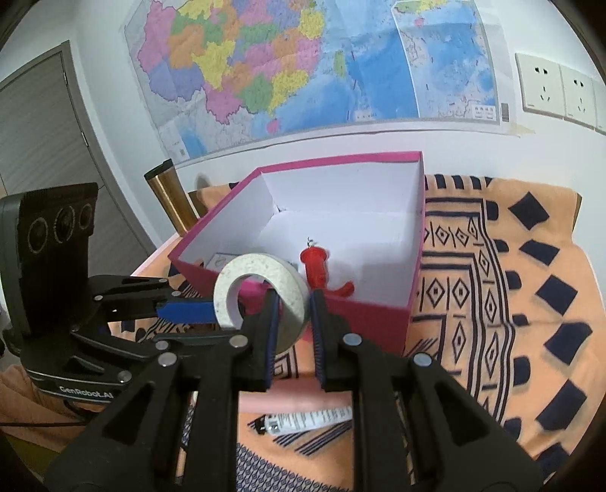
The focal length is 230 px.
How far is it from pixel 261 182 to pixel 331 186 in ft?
0.448

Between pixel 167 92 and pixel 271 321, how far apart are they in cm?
70.7

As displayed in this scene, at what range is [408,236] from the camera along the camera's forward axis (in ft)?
0.992

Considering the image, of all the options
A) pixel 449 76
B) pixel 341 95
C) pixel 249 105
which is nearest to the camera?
pixel 449 76

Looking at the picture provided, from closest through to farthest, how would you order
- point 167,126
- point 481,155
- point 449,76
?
point 449,76
point 481,155
point 167,126

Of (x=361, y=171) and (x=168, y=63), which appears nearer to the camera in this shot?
(x=361, y=171)

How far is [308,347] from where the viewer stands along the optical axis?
0.765 ft

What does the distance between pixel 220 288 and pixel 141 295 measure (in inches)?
2.47

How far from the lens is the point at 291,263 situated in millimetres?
346

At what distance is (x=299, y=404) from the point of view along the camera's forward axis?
15.8 cm

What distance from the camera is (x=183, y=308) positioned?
0.135m

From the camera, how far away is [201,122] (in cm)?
51.6

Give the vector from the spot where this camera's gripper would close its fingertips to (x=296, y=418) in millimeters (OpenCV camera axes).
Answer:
(1, 117, 24)

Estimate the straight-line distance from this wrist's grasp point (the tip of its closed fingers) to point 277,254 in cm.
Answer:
24.5

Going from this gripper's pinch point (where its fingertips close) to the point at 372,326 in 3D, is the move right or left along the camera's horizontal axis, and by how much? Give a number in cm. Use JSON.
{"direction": "right", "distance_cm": 5.5}

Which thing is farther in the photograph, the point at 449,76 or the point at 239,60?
the point at 239,60

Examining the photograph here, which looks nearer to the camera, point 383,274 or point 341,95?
point 383,274

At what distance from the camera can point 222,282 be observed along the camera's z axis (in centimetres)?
12.8

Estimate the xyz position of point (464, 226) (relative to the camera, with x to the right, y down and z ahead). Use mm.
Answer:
(257, -17, 281)

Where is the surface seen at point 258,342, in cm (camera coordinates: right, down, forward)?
(-1.3, 3.8, 7.8)

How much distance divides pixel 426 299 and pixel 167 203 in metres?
0.564

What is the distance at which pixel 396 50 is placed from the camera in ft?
0.734

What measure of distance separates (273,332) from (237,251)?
321mm

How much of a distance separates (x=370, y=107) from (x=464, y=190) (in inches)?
7.44

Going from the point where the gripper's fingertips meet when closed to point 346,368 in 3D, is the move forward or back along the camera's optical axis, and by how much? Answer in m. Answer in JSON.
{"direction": "back", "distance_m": 0.061}

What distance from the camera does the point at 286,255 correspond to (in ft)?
1.193

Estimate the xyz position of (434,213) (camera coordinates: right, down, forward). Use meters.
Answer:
(0.217, -0.037, 0.312)
